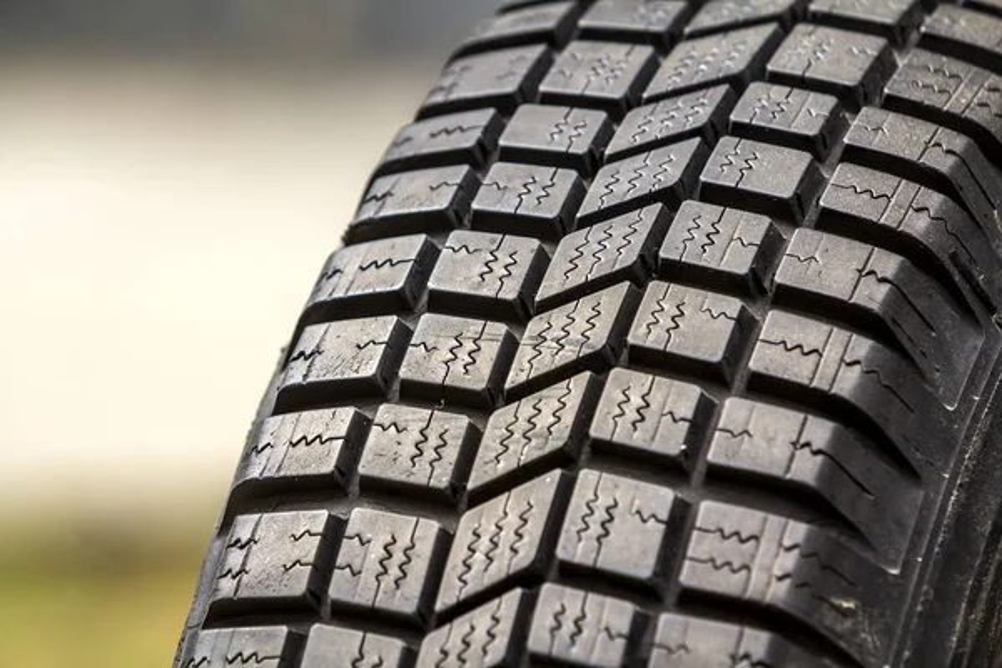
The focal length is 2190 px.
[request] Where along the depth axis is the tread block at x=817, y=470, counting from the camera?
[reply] approx. 21.5 in
